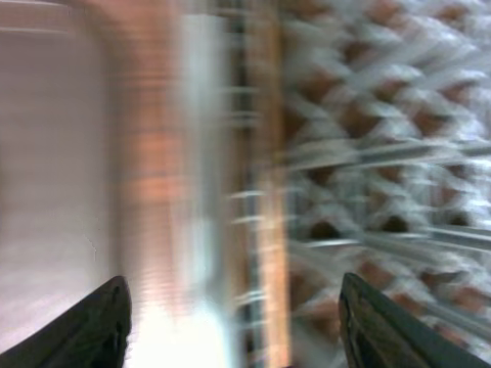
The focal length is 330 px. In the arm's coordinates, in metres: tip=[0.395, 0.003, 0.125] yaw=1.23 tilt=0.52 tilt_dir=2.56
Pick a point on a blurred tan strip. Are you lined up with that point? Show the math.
Blurred tan strip: at (268, 204)
Spot straight below the gripper: (203, 249)
Offset right in the image ≈ 0.043 m
Offset up in the image ≈ 0.029 m
Image right, in the arm's axes = (cos(yaw), sin(yaw)) = (cos(1.23), sin(1.23)) = (0.334, 0.942)
Image up, in the arm's axes = (-sin(yaw), cos(yaw)) = (-0.942, 0.334)
Move = offset right * image right + offset up * image up = 0.043 * (0.334, 0.942) + 0.029 * (-0.942, 0.334) = (-0.013, 0.050) m
New position = tip + move = (0.395, 0.003) + (-0.013, 0.050) = (0.382, 0.053) m
Length of the move = sqrt((-0.013)^2 + 0.050^2) = 0.052 m
Lined up (within 0.02 m)? 0.052 >= 0.02, so no
